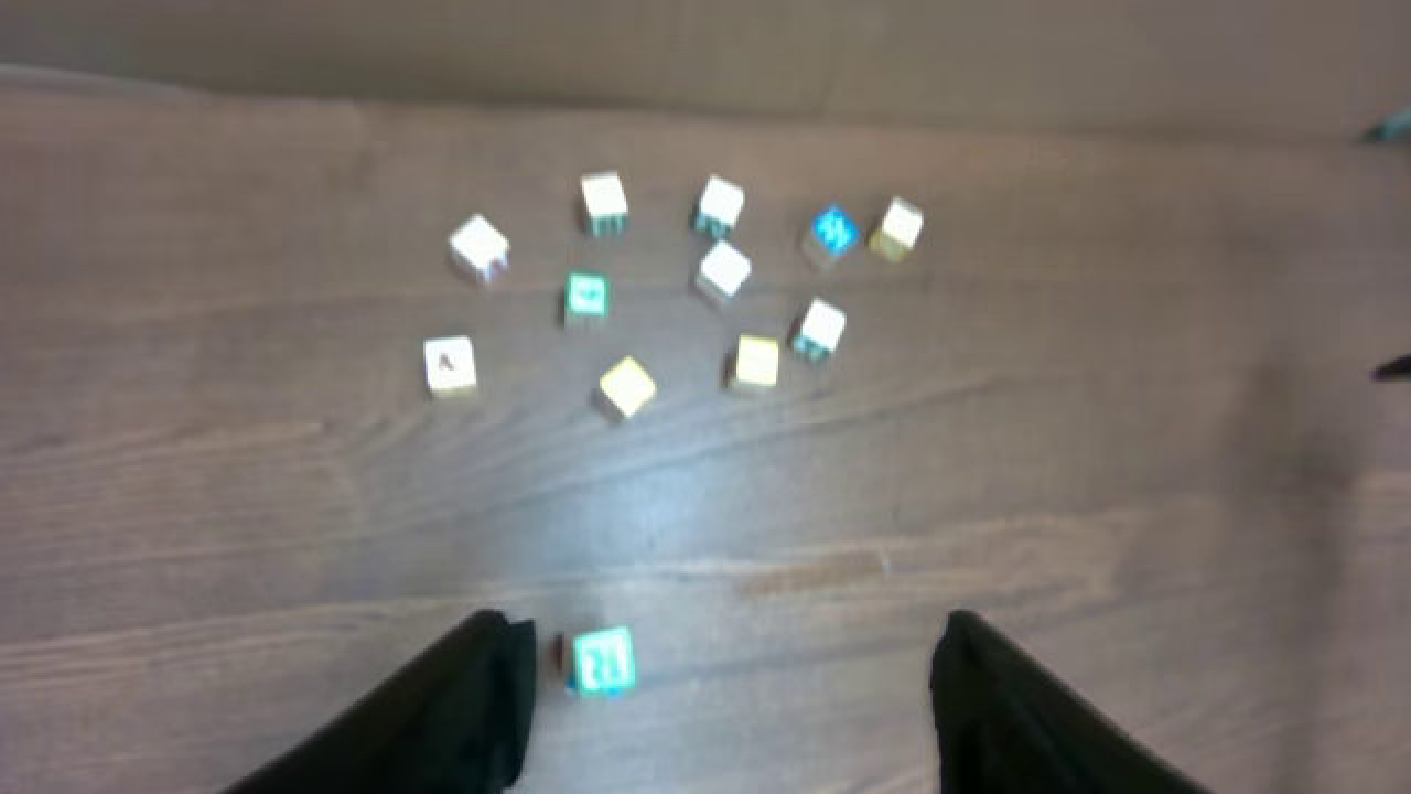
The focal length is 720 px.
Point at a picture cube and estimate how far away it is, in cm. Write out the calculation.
Location: (898, 230)
Opposite edges: (884, 254), (913, 205)
Size in pixels = sqrt((913 - 884)**2 + (254 - 205)**2) = 57 px
Real size ~ 4.7 cm
Distance = focal length * real size / size in pixels = 720 * 4.7 / 57 = 59.4 cm
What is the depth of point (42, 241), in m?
0.471
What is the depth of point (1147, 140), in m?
0.752
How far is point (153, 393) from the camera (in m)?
0.461
